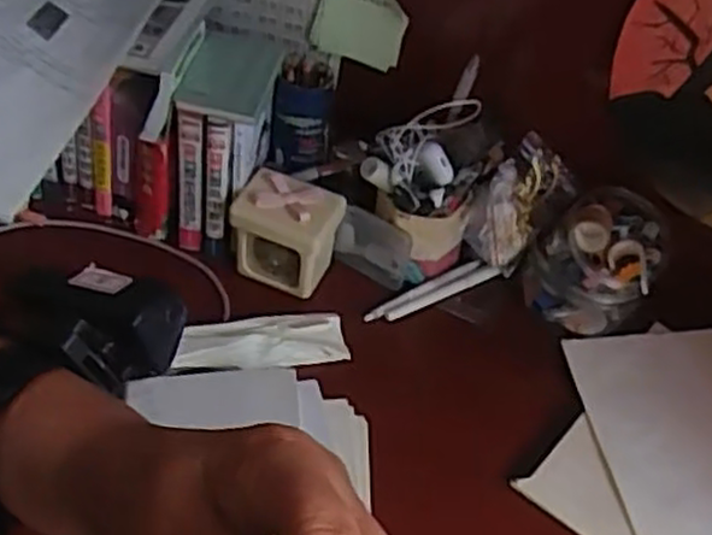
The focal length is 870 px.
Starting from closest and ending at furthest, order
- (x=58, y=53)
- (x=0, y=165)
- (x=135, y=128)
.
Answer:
(x=0, y=165) → (x=58, y=53) → (x=135, y=128)

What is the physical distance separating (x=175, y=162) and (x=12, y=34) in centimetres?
17.4

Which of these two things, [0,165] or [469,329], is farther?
[469,329]

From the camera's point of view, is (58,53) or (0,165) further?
(58,53)

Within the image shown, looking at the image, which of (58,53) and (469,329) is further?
(469,329)

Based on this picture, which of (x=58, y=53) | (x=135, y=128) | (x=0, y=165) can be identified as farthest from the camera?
(x=135, y=128)

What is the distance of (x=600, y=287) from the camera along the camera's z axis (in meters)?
0.804

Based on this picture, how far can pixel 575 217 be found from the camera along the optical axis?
828 mm

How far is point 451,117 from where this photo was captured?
805 mm

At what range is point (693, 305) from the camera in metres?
0.869

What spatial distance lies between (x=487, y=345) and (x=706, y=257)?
23.7cm

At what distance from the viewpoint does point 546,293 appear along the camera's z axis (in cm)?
84.6

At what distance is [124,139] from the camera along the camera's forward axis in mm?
813

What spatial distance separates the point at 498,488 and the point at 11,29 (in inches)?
21.62

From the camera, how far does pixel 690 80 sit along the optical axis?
79.3cm

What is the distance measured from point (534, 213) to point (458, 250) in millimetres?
81

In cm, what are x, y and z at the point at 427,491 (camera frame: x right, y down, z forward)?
(5.8, 18.3, 71.0)

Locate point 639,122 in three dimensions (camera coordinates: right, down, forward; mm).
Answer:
(263, -134, 836)

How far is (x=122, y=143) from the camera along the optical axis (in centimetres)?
81.8

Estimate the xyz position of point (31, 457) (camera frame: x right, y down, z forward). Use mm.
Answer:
(-113, 66, 296)

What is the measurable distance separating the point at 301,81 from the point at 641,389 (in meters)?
0.422

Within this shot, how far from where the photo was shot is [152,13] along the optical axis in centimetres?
77.3

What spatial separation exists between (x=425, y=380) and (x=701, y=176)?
0.330 meters
